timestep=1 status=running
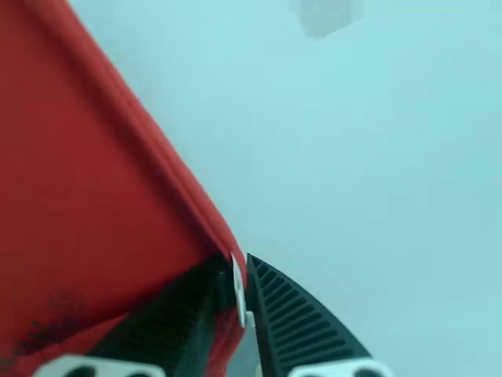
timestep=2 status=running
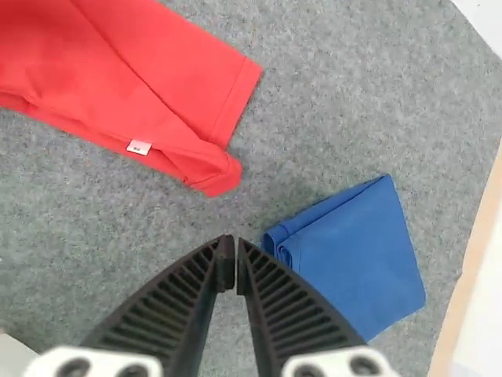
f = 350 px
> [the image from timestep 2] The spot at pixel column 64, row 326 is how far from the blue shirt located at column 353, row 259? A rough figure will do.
~26 centimeters.
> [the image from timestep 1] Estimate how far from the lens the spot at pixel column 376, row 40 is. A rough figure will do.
~53 centimeters.
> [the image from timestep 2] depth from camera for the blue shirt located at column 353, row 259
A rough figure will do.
~36 centimeters.
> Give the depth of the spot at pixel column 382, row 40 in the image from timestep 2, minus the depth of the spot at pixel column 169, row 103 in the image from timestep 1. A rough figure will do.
-18 centimeters.
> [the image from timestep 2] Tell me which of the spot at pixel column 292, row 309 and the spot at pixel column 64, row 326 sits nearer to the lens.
The spot at pixel column 292, row 309.
